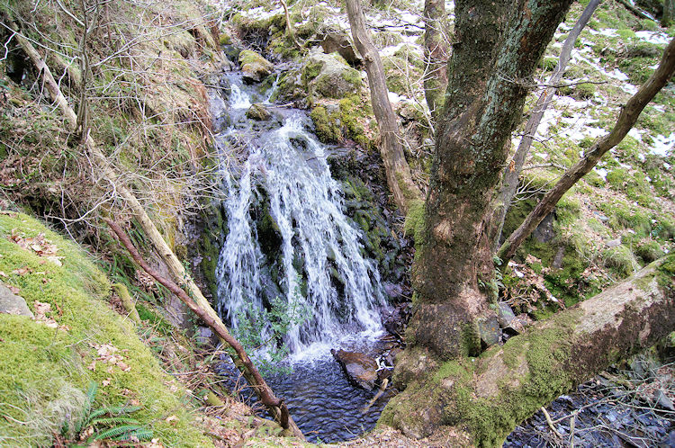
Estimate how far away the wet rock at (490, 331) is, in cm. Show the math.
Opposite edges: (484, 317), (492, 345)
Actual span ≈ 26.8 cm
Apparent span = sqrt((492 - 484)^2 + (345 - 317)^2) = 29 px
Focal length ≈ 330 px
Distance = focal length * actual span / apparent span = 330 * 26.8 / 29 = 305.0 cm
